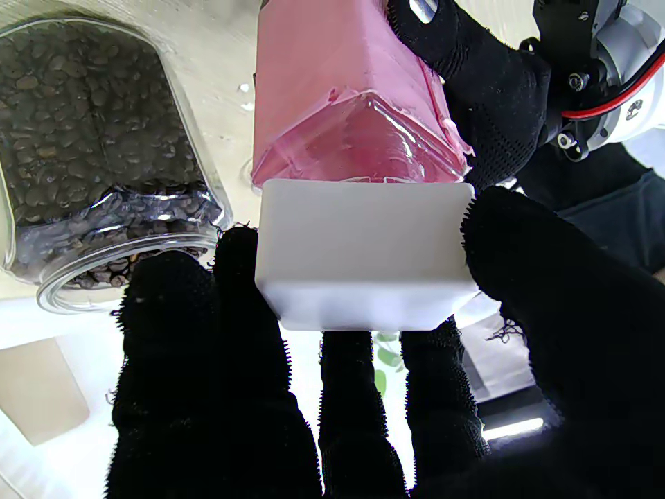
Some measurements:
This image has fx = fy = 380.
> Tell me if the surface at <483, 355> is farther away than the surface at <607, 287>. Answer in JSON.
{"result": true}
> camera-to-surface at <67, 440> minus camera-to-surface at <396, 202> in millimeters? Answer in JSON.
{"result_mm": 347}
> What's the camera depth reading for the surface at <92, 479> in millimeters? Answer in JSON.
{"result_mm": 434}
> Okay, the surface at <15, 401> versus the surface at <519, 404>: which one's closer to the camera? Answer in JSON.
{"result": "surface at <15, 401>"}
